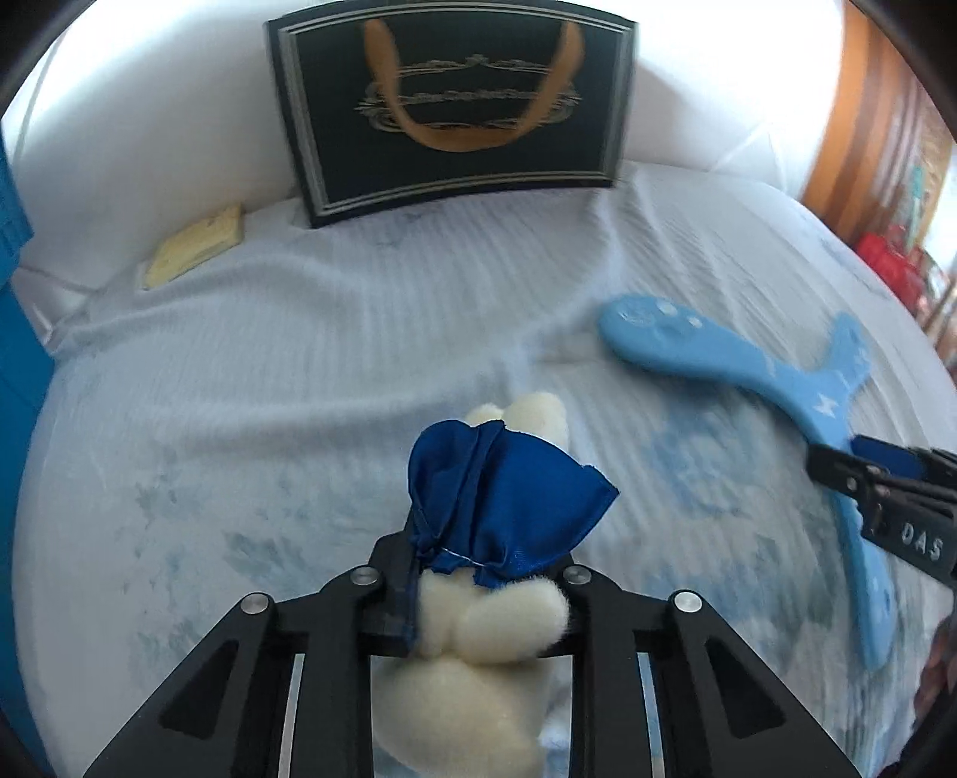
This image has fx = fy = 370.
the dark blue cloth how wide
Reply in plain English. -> I'd say 4.7 cm.
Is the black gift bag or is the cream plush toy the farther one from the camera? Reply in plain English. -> The black gift bag lies farther out.
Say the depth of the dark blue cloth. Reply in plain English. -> 8.5 cm from the camera.
